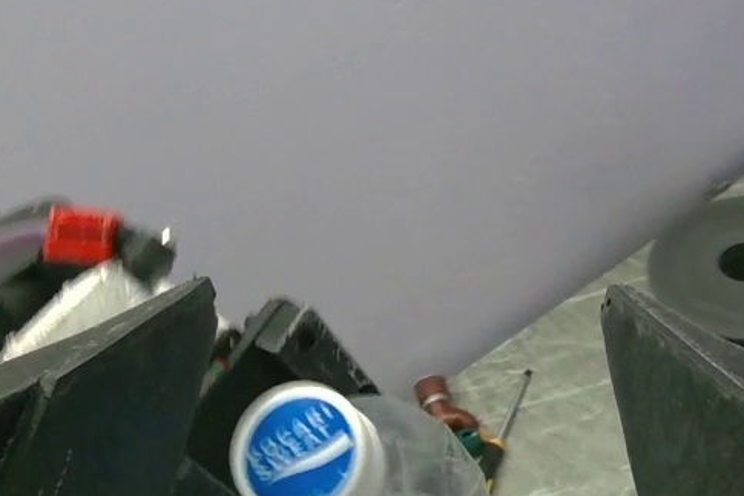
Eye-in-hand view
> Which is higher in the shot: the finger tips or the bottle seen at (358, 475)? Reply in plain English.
In the shot, the finger tips appear higher than the bottle seen at (358, 475).
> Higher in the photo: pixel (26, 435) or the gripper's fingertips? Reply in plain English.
In the photo, the gripper's fingertips appear higher than pixel (26, 435).
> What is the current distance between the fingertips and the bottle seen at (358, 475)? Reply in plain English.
The bottle seen at (358, 475) lies roughly 3.9 centimeters from the fingertips.
